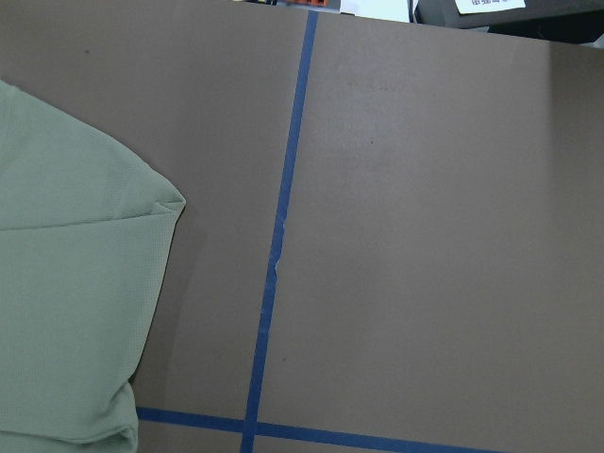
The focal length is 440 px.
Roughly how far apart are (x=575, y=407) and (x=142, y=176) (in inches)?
16.98

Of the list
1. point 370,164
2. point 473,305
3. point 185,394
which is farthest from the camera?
point 370,164

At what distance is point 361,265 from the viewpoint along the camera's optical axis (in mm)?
391

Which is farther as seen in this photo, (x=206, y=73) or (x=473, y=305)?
(x=206, y=73)

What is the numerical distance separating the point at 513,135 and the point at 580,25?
0.22 metres

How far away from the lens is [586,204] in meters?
0.41

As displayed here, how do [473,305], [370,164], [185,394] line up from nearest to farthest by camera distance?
[185,394]
[473,305]
[370,164]

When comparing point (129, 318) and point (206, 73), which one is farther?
point (206, 73)

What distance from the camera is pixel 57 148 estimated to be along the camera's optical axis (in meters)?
0.41

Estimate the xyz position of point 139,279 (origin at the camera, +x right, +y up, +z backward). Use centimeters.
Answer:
(-14.0, -4.7, -37.3)

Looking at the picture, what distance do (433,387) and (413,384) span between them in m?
0.02

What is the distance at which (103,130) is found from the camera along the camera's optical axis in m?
0.41

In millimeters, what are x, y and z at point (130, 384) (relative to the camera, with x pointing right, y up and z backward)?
(-143, -133, -362)

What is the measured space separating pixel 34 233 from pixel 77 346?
0.11 meters

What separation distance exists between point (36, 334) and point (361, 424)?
283mm

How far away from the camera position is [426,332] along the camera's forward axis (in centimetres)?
38.0

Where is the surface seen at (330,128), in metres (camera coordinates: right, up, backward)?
(0.026, 0.093, -0.419)

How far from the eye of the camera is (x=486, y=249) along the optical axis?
0.40 meters

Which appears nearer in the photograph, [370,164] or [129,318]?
[129,318]

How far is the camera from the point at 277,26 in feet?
1.45

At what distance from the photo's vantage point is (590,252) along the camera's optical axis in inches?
15.78

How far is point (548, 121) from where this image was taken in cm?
42.8

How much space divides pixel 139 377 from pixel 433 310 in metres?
0.26
